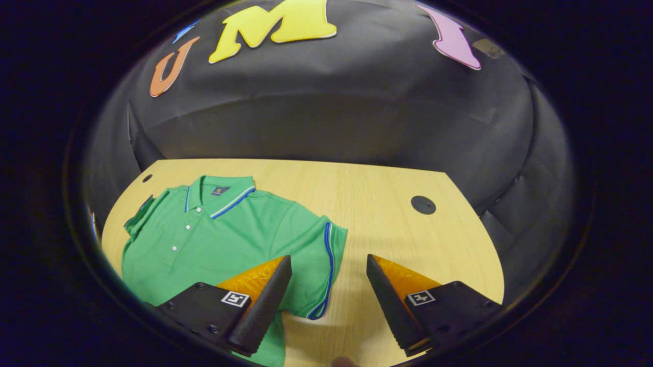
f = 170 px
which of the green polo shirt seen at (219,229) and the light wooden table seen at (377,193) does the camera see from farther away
The light wooden table.

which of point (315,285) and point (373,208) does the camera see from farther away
Point (373,208).

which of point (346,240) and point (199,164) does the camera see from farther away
Point (199,164).

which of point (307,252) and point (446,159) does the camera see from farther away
Point (446,159).

